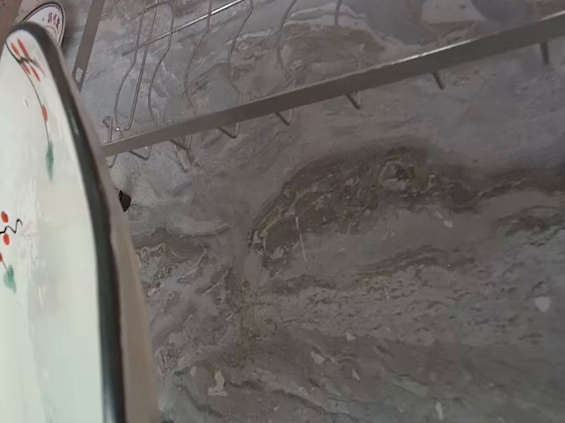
At what distance from the camera does point (220, 251) appear? Answer in a sentence.
I'd estimate 11.9 inches.
Work out how far point (309, 34) is from the camera's viewpoint. Answer in a sentence.
I'd estimate 13.4 inches.
Please report the distance between the lens and point (283, 331). Answer in a sentence.
It's roughly 10.5 inches from the lens.
depth of point (66, 93)
Answer in a sentence.
Point (66, 93) sits about 3.8 inches away.
Depth reading at point (243, 13)? Tell me briefly.
14.9 inches from the camera.
What is the direct line distance between point (66, 93) and point (220, 251)? Tell me briefly.
About 8.3 inches, straight-line.
Looking from the camera, how much further away is point (191, 249) than point (125, 392)? Tell me briefly.
Estimated 9.5 inches.
Length of the straight line joining point (309, 34) and point (191, 249)? Tell me briefly.
Close to 6.6 inches.
